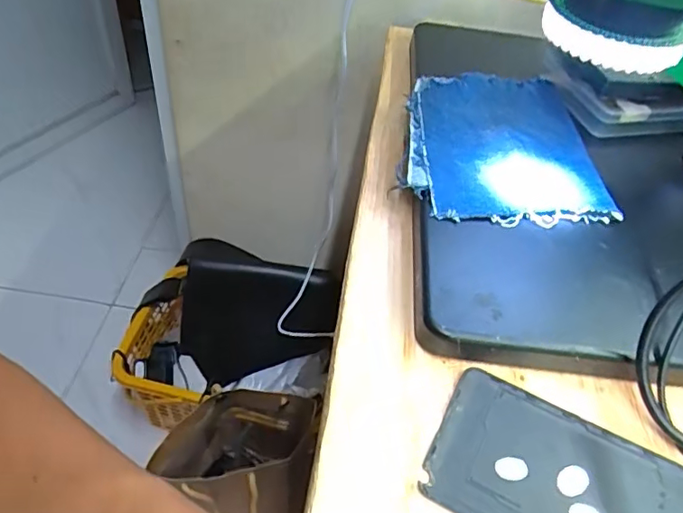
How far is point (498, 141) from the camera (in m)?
0.399
